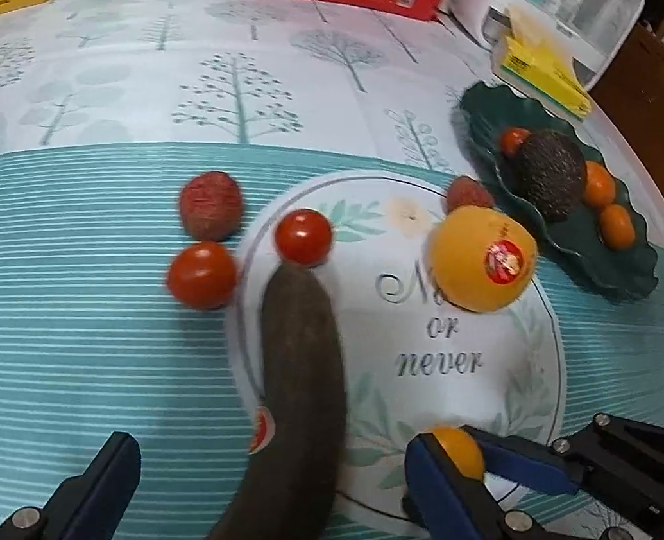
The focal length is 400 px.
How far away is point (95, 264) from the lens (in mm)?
157

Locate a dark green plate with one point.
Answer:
[610, 275]

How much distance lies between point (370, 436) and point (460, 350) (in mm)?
67

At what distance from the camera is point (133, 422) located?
12.7cm

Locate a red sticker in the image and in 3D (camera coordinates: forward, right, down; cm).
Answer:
(507, 262), at (16.6, 7.9, -0.6)

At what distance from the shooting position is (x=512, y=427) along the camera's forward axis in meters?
0.175

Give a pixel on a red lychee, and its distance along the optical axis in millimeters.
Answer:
[209, 204], 163 millimeters

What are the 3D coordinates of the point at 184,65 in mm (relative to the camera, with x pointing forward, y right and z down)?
(260, -104, -162)

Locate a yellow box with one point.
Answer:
(0, 2)

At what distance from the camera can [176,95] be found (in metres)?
0.237

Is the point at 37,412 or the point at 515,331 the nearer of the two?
the point at 37,412

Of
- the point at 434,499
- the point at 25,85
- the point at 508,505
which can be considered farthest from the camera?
the point at 25,85

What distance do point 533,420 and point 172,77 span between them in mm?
319

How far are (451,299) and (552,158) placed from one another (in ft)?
0.466

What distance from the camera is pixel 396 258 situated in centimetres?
20.7

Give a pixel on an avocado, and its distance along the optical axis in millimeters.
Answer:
[553, 173], 237 millimeters

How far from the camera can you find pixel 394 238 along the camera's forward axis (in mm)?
215

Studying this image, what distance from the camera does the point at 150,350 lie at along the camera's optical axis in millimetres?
144

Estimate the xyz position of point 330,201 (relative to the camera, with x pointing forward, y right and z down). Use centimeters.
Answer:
(21.5, 0.0, -3.7)

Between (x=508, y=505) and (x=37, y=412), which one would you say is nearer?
(x=37, y=412)

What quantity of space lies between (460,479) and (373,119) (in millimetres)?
249

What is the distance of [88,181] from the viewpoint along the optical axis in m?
0.180
